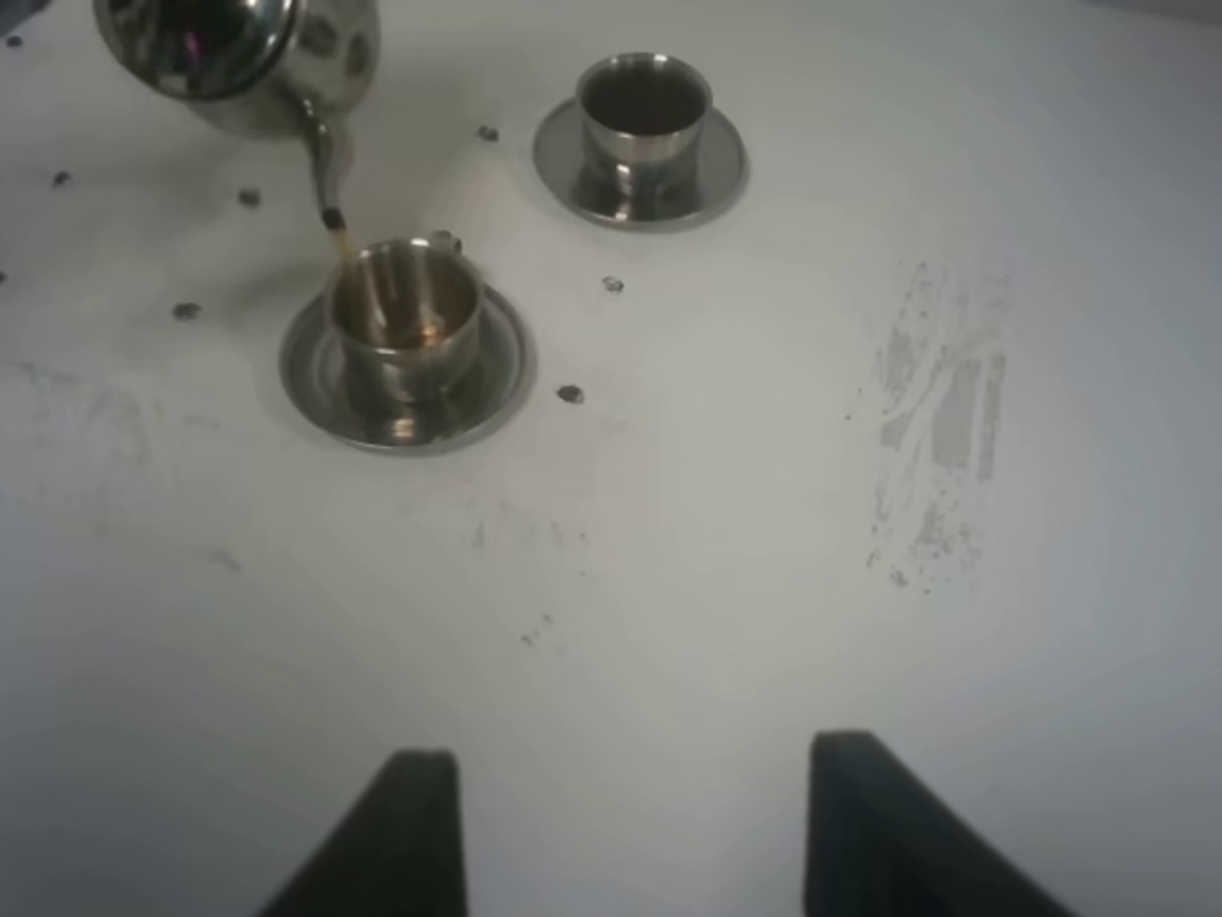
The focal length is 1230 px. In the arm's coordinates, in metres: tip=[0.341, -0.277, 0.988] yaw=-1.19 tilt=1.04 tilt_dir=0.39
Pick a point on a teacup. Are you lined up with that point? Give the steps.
Teacup: pixel (409, 303)
Spot straight below the gripper: below the picture
Error right in the picture: about -0.059 m
Error up in the picture: about 0.296 m
Picture right, in the arm's axes = (cos(yaw), sin(yaw)) = (cos(-1.19), sin(-1.19)) = (0.372, -0.928)
Picture up, in the arm's axes = (-sin(yaw), cos(yaw)) = (0.928, 0.372)
Move = error right * picture right + error up * picture up = -0.059 * (0.372, -0.928) + 0.296 * (0.928, 0.372) = (0.253, 0.165) m
Goal = tip + move = (0.341, -0.277) + (0.253, 0.165) = (0.594, -0.112) m
Distance to move = sqrt(0.253^2 + 0.165^2) = 0.302 m
Lined up (within 0.02 m)? 0.302 >= 0.02, so no
